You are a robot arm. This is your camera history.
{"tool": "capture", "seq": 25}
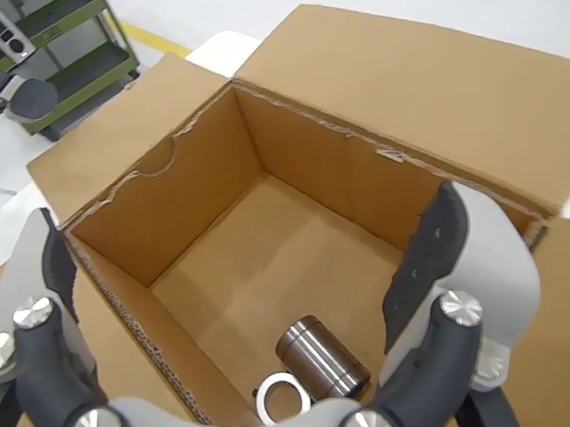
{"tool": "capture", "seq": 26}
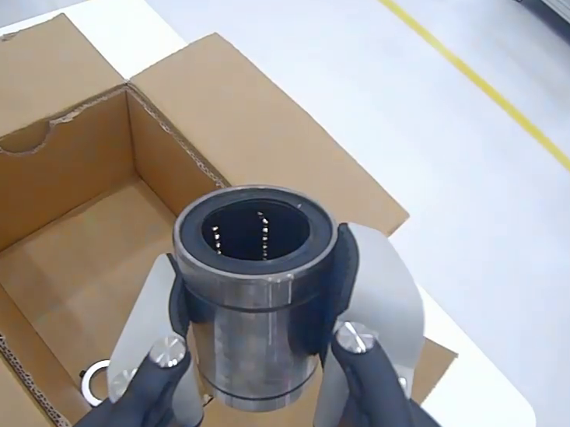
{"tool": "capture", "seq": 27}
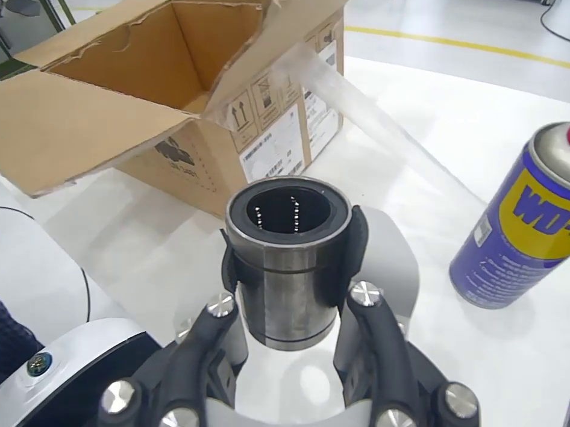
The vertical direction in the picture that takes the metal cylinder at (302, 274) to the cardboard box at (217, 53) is up.
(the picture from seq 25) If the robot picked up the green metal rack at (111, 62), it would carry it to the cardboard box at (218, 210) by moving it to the right in the frame.
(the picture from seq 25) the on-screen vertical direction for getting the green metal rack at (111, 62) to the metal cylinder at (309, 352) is down
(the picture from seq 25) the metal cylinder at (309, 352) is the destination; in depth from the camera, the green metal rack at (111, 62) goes closer
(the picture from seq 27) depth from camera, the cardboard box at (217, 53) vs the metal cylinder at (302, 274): farther
